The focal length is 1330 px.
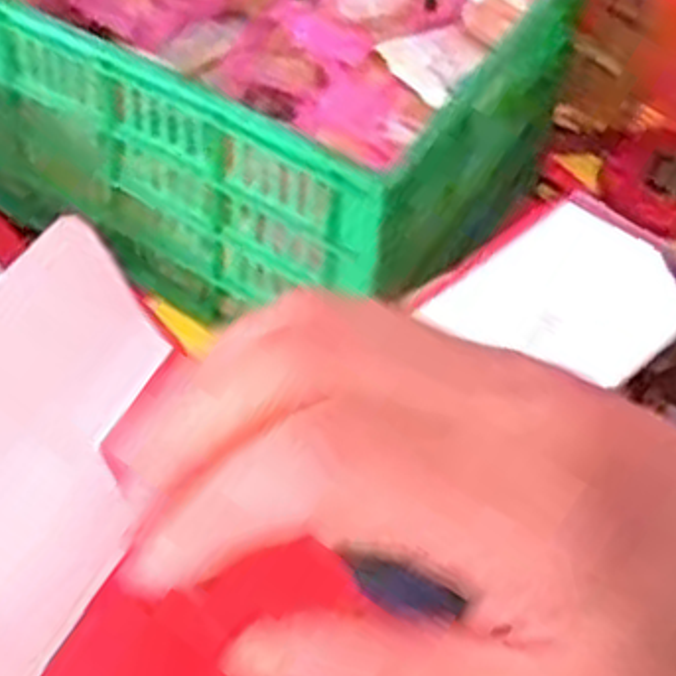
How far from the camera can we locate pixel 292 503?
22.3 centimetres

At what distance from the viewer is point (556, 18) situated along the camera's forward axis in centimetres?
109.5

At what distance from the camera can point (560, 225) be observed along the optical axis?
91.1 cm

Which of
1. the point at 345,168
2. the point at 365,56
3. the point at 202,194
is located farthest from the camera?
the point at 365,56

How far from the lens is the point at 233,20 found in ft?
4.046

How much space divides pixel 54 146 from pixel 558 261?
41.3 centimetres

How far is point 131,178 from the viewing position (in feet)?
3.359

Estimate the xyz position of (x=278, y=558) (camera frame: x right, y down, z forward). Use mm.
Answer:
(-10, 38, 228)

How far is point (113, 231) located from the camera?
3.582 feet

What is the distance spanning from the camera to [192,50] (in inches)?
47.91

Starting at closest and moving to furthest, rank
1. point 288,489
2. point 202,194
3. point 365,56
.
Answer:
point 288,489
point 202,194
point 365,56

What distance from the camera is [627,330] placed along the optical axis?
2.938ft

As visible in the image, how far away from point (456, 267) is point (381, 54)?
0.978 feet

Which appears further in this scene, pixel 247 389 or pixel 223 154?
pixel 223 154

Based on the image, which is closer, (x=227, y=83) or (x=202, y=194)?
(x=202, y=194)

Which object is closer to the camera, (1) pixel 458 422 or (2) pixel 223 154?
(1) pixel 458 422

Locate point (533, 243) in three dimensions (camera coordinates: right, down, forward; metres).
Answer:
(0.131, -0.064, 0.911)

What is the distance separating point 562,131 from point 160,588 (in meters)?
1.100

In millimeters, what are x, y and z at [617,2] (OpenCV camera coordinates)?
(250, -300, 1210)

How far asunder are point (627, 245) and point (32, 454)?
0.680 metres

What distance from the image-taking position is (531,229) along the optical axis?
2.992 ft

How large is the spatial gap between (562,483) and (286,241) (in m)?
0.761

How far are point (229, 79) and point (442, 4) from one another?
0.707ft
